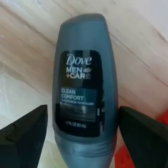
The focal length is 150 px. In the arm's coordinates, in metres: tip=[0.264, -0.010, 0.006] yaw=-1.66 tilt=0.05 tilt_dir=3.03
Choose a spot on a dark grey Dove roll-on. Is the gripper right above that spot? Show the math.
Dark grey Dove roll-on: pixel (81, 79)
Where the gripper would land: (83, 110)
Gap right in the picture: about -0.002 m
Gap up in the picture: about 0.028 m
Picture right, in the arm's axes = (cos(yaw), sin(yaw)) = (cos(-1.66), sin(-1.66)) = (-0.089, -0.996)
Picture up, in the arm's axes = (-sin(yaw), cos(yaw)) = (0.996, -0.089)
Move = gap right * picture right + gap up * picture up = -0.002 * (-0.089, -0.996) + 0.028 * (0.996, -0.089) = (0.028, -0.001) m
Goal = tip + move = (0.264, -0.010) + (0.028, -0.001) = (0.292, -0.011) m
Distance to move = sqrt(0.028^2 + (-0.001)^2) = 0.028 m
Lined up (within 0.02 m)? 0.028 >= 0.02, so no
